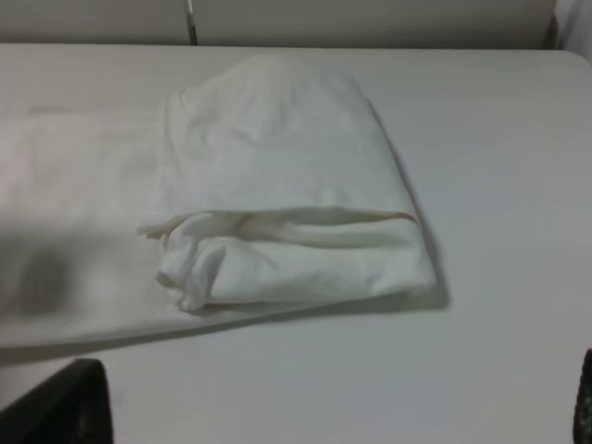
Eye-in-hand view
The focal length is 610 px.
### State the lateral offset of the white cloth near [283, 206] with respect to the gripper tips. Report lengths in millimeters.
left 31 mm

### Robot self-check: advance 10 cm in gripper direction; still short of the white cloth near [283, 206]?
yes

